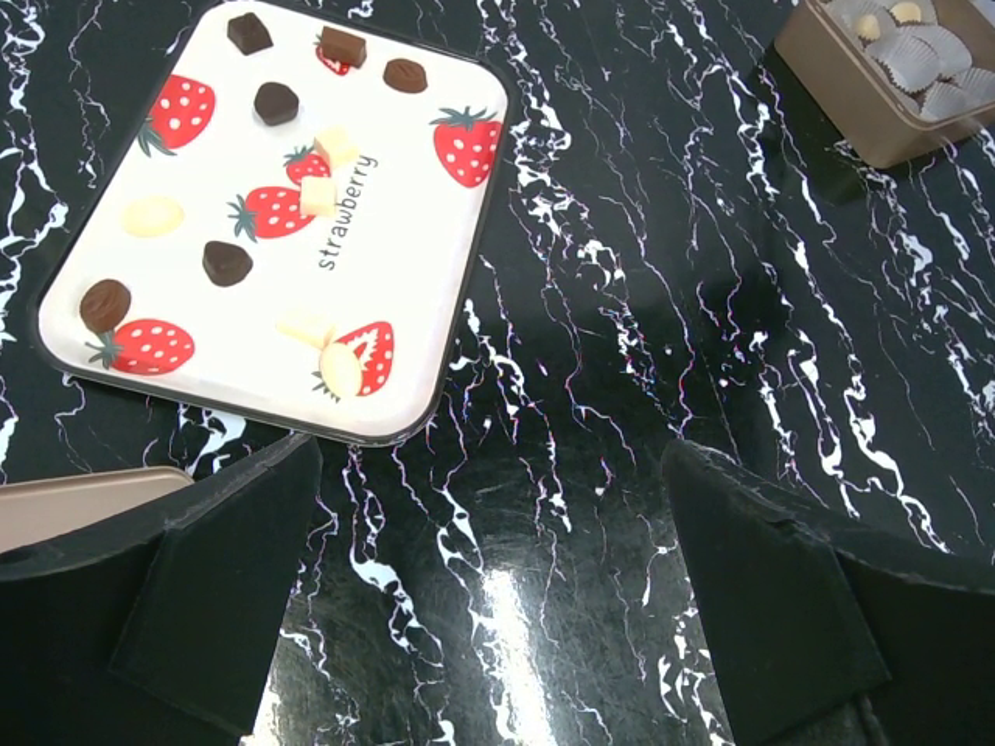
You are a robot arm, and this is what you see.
How far is it from the fingertips to the chocolate located at (104, 303)? Tell me briefly.
=> Looks like 0.36 metres.
